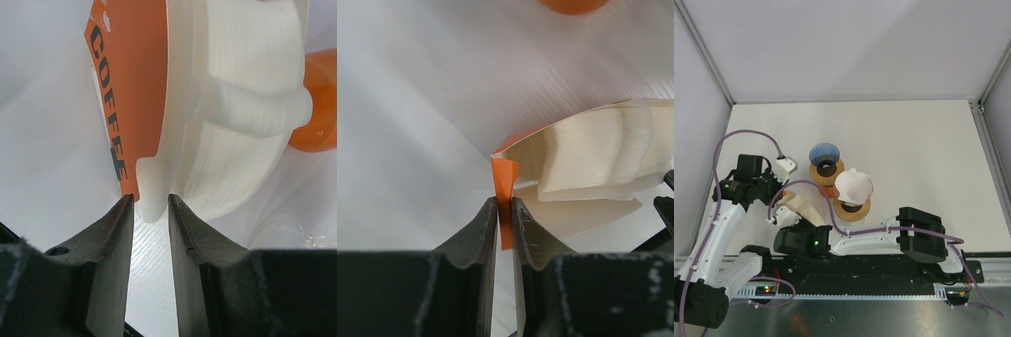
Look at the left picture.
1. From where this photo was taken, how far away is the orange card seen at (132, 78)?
13.7 centimeters
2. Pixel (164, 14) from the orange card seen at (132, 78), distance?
3.4 centimeters
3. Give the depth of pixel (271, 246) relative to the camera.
26.2 centimeters
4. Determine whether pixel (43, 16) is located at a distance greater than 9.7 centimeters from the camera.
yep
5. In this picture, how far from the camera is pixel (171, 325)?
22.9 centimeters
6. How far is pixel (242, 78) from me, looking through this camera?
12.1 centimeters
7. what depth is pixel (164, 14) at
11.6 centimeters
